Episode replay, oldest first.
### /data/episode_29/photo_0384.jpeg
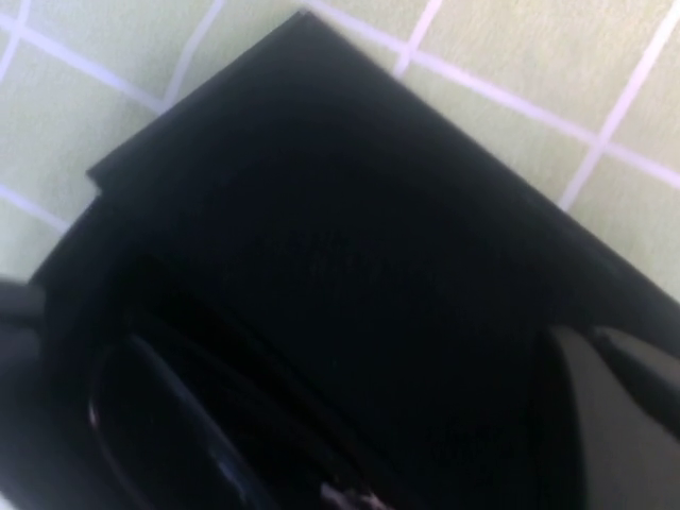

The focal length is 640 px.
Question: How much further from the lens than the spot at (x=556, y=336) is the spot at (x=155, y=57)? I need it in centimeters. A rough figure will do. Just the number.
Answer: 4

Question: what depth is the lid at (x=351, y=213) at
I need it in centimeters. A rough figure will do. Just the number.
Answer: 14

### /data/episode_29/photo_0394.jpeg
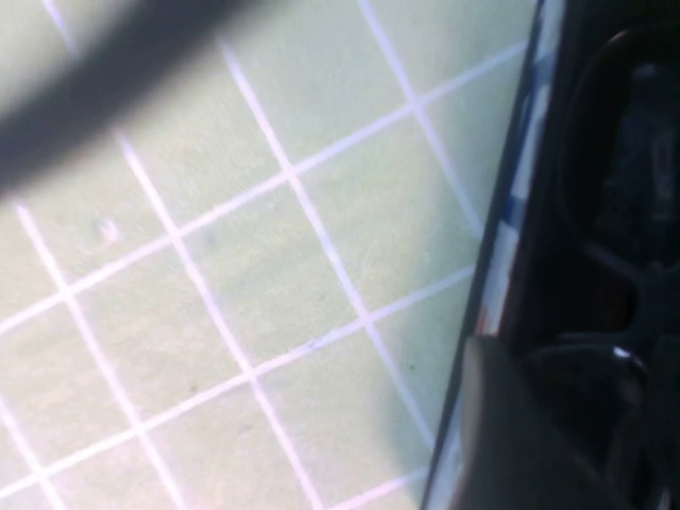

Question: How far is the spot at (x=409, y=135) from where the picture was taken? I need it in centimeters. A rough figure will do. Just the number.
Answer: 18

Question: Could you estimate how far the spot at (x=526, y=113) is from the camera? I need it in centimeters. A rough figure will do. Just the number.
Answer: 17

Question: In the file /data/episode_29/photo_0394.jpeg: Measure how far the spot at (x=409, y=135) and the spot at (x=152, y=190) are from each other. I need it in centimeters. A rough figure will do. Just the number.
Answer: 8

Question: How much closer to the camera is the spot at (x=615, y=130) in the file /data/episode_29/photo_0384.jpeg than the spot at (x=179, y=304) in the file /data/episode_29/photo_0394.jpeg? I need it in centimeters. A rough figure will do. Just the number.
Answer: 6

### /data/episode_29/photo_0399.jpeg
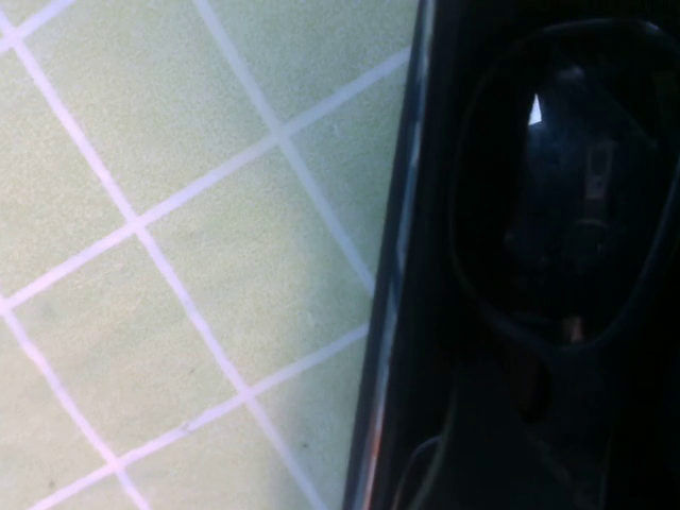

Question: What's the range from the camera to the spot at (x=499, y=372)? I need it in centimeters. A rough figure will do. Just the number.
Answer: 10

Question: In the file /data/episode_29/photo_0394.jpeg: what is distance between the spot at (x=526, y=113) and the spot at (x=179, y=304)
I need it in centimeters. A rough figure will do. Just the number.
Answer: 11

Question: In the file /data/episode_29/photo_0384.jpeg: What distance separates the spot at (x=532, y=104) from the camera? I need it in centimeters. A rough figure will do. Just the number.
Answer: 14

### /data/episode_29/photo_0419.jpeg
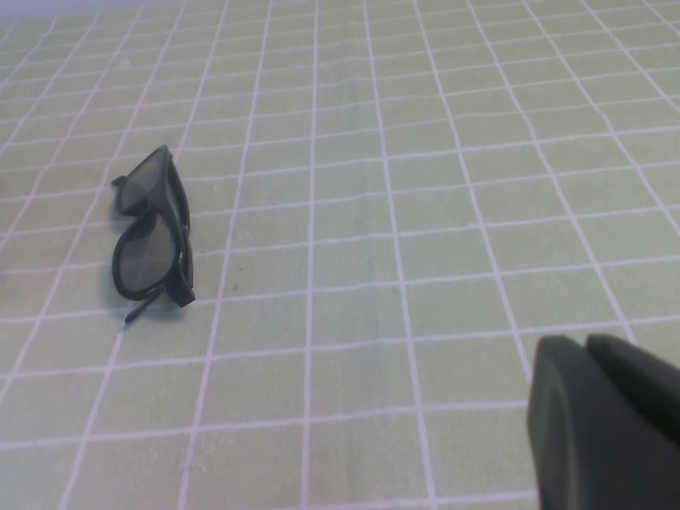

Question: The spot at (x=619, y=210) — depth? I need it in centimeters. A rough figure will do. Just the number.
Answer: 37

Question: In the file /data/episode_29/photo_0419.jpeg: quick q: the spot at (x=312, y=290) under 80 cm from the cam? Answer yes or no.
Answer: yes

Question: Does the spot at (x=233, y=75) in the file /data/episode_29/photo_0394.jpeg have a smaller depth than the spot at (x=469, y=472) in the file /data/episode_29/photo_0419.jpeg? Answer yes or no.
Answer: yes

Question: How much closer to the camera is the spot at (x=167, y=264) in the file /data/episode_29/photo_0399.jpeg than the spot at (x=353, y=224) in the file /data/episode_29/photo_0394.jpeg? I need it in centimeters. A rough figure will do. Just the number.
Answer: 3

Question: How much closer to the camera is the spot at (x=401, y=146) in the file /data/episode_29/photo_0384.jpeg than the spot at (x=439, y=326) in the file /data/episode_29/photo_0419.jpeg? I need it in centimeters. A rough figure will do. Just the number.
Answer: 17

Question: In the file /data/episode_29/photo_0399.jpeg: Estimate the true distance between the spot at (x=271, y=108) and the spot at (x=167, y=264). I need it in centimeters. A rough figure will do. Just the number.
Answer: 4

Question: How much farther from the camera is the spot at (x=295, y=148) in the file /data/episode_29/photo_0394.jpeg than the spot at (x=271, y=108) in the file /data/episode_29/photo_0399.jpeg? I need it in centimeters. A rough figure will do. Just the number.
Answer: 4

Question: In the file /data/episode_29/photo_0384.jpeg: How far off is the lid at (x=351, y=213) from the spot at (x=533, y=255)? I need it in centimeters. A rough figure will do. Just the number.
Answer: 4

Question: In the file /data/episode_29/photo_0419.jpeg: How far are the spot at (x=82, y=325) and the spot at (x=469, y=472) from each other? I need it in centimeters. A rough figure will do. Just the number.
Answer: 22

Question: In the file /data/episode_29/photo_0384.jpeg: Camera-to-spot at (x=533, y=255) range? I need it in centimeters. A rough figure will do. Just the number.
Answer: 14

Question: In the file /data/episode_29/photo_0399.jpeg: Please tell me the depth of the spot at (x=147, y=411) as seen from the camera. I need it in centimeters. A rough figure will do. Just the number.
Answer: 16

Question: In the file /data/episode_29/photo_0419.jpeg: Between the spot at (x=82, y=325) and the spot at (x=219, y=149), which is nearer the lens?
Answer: spot at (x=82, y=325)

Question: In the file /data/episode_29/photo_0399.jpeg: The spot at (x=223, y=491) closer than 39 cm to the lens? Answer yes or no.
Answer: yes

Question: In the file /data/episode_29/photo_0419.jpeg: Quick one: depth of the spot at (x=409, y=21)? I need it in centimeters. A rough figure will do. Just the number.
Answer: 61

